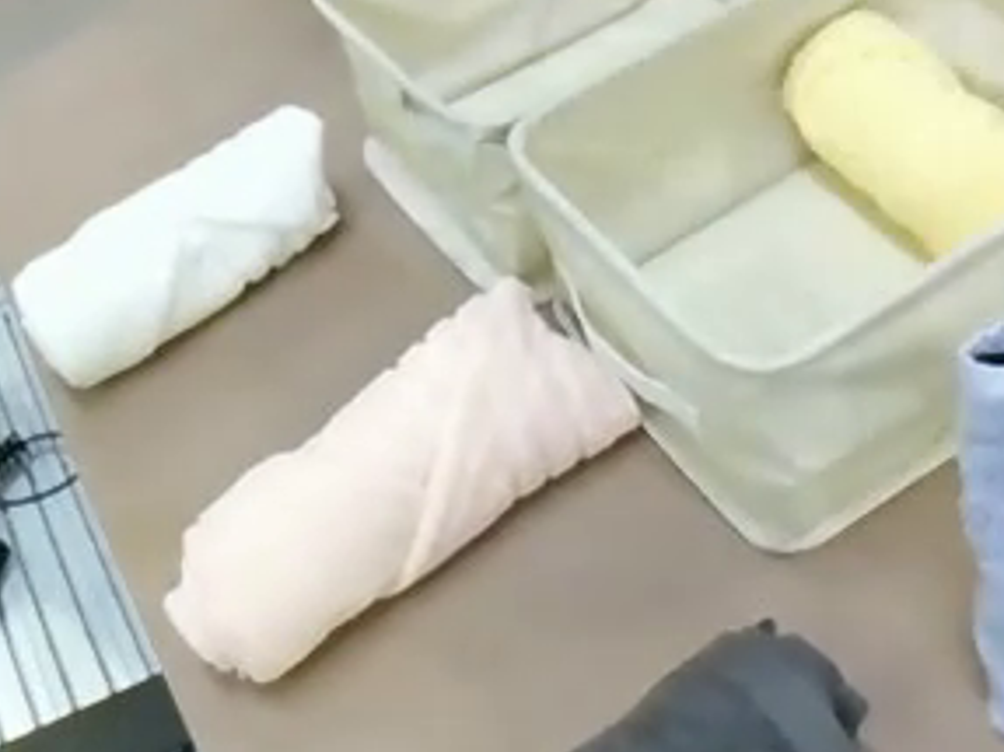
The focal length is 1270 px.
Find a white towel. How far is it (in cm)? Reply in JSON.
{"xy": [222, 222], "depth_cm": 74.9}
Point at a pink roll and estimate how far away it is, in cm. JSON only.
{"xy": [495, 403], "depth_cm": 60.5}
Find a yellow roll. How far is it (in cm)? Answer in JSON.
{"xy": [932, 152], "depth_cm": 60.5}
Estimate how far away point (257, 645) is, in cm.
58.4
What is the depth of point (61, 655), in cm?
85.5
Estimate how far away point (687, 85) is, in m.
0.643
